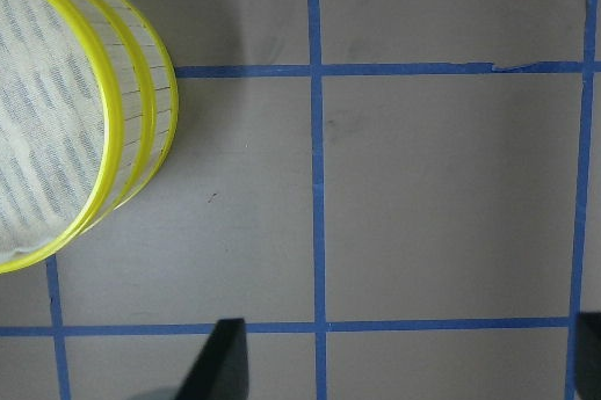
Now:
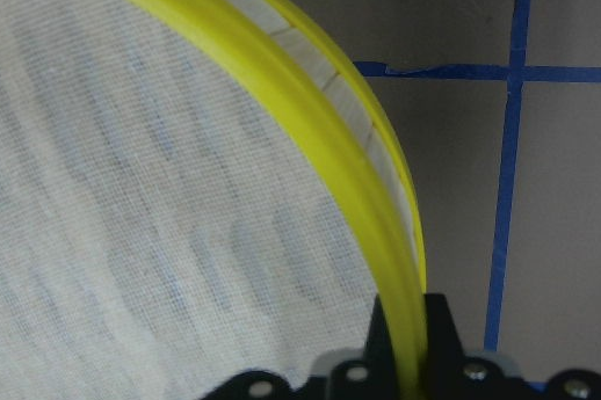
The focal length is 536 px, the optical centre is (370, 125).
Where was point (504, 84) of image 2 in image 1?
[579, 75]
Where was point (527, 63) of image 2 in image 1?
[596, 59]
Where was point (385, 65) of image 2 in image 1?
[492, 64]
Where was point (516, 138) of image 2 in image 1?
[591, 116]
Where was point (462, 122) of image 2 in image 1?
[550, 105]
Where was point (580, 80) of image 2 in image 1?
out of view
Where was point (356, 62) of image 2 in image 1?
[470, 62]
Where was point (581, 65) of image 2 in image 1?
out of view
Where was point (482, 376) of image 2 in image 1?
on the gripper
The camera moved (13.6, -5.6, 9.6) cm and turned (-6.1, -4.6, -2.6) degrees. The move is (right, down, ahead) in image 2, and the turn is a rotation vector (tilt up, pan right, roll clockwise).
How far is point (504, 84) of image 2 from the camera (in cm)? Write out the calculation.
In image 1: (579, 75)
Lens distortion: small
With the camera's turn undone = (579, 75) rotated by (6.1, 4.6, 2.6) degrees = (638, 25)
Disparity in x = 638 - 504 = 134 px
Pixels from centre = 638 - 370 = 268 px
Depth = (focal length · move right - pixels from centre · move ahead) / disparity = (536 · 13.6 - 268 · 9.6) / 134 = (7289.6 - 2572.8) / 134 = 4716.8 / 134 = 35.2 cm
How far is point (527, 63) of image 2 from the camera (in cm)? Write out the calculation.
In image 1: (596, 59)
Lens distortion: small
With the camera's turn undone = (596, 59) rotated by (6.1, 4.6, 2.6) degrees = (658, 8)
Disparity in x = 658 - 527 = 131 px
Pixels from centre = 658 - 370 = 288 px
Depth = (focal length · move right - pixels from centre · move ahead) / disparity = (536 · 13.6 - 288 · 9.6) / 131 = (7289.6 - 2764.8) / 131 = 4524.8 / 131 = 34.5 cm
